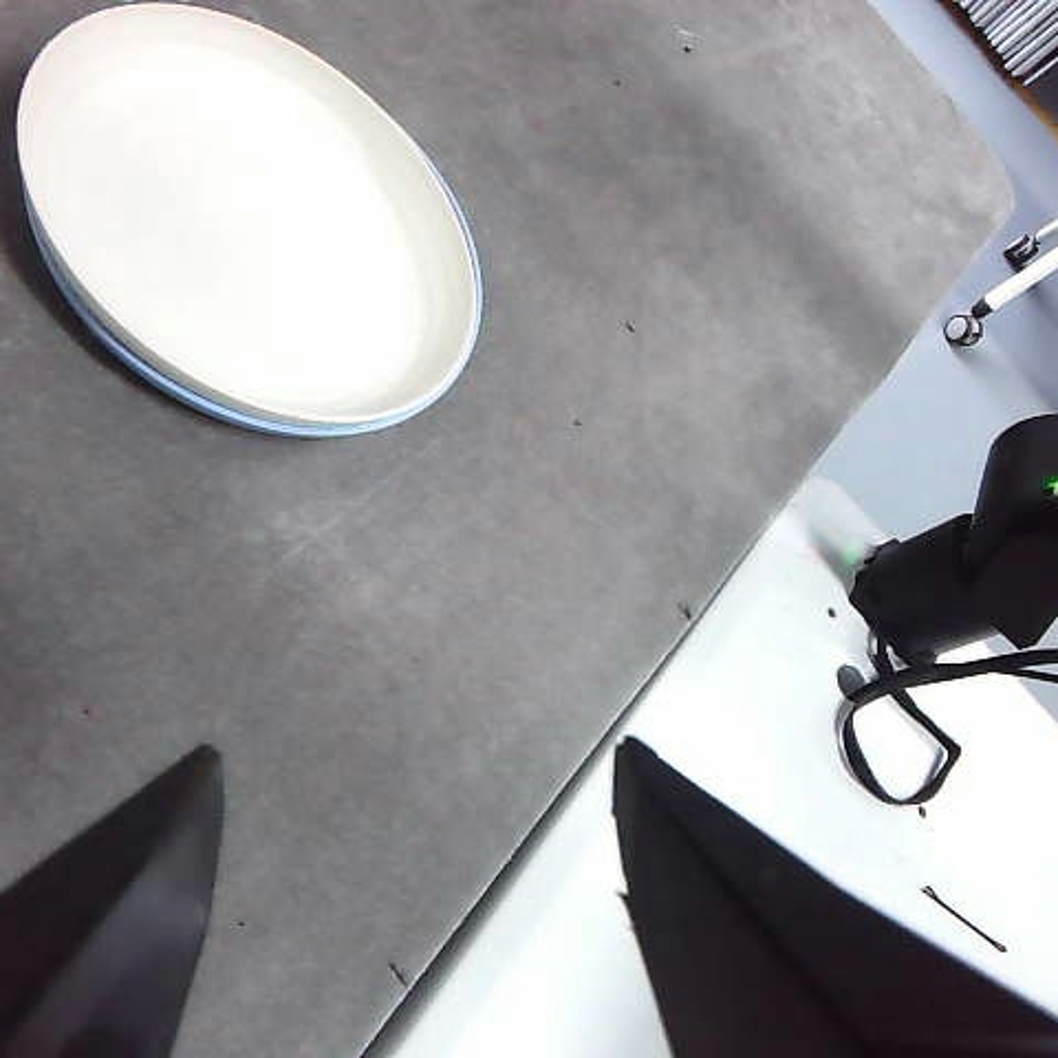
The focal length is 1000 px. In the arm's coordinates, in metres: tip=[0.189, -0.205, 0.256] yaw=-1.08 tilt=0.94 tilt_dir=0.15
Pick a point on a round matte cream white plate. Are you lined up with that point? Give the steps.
Round matte cream white plate: at (245, 230)
Spot straight below the gripper: (117, 968)
Gap right in the image ≈ 0.010 m
Gap up in the image ≈ 0.297 m
Image right, in the arm's axes = (cos(yaw), sin(yaw)) = (cos(-1.08), sin(-1.08)) = (0.471, -0.882)
Image up, in the arm's axes = (-sin(yaw), cos(yaw)) = (0.882, 0.471)
Move = gap right · image right + gap up · image up = 0.010 · (0.471, -0.882) + 0.297 · (0.882, 0.471) = (0.267, 0.131) m
New position = tip + move = (0.189, -0.205) + (0.267, 0.131) = (0.456, -0.074) m
Distance to move = √(0.267² + 0.131²) = 0.297 m
Lined up (within 0.02 m)? 0.297 ≥ 0.02, so no
